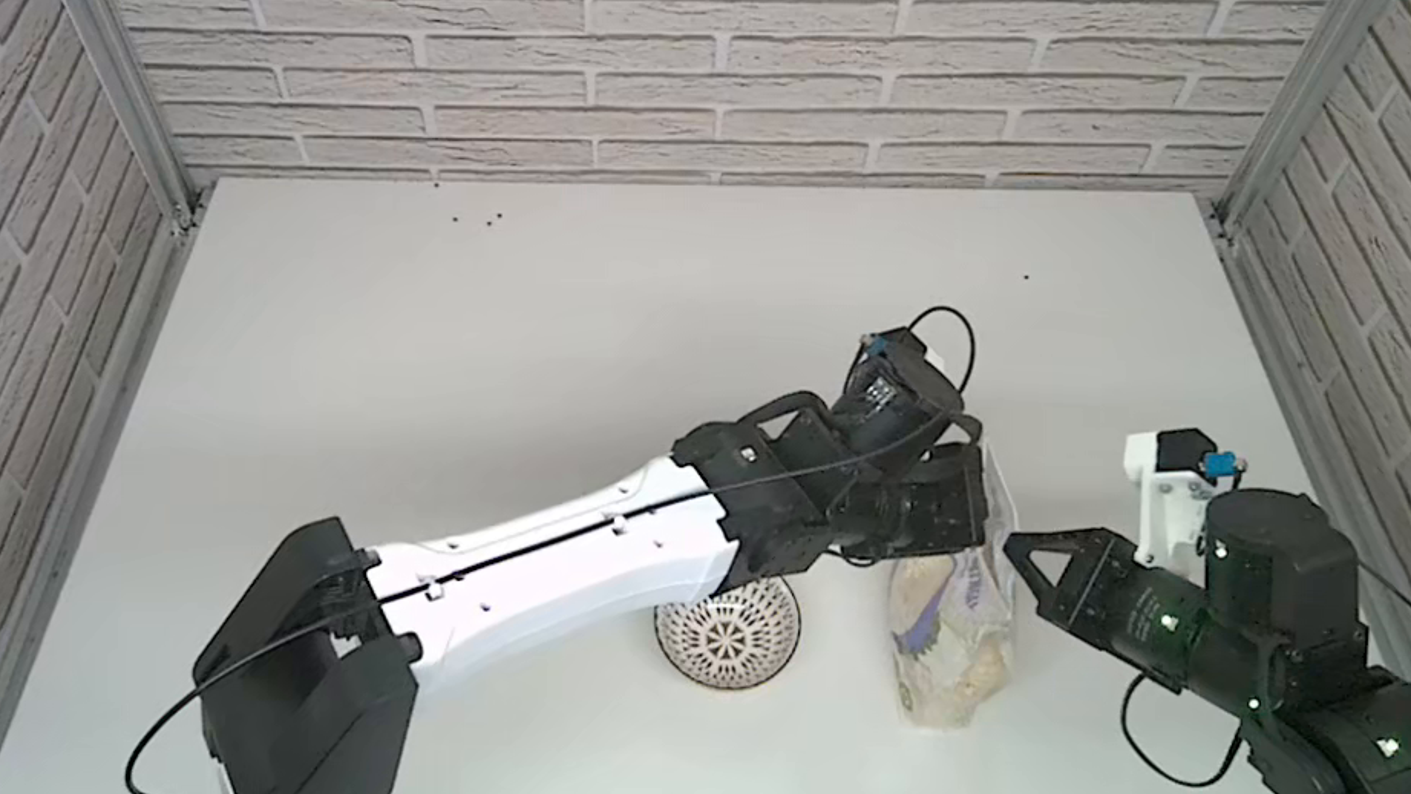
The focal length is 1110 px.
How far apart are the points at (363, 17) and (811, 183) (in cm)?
50.6
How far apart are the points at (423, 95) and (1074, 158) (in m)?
0.704
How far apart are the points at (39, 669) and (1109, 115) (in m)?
1.137
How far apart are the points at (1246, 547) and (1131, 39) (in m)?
0.690
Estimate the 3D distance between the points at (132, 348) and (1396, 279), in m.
1.221
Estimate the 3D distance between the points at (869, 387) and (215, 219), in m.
0.888
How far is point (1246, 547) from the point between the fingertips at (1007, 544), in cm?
21.0
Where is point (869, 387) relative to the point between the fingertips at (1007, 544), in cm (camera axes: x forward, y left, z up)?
-16.1, 12.6, 11.9
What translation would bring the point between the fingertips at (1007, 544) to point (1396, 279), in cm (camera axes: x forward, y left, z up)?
24.1, -42.8, 18.8
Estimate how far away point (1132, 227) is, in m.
1.224
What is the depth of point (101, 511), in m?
0.994
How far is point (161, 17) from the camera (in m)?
1.085
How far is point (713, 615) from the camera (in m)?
0.909
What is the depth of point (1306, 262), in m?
1.149
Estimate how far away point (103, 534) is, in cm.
97.4
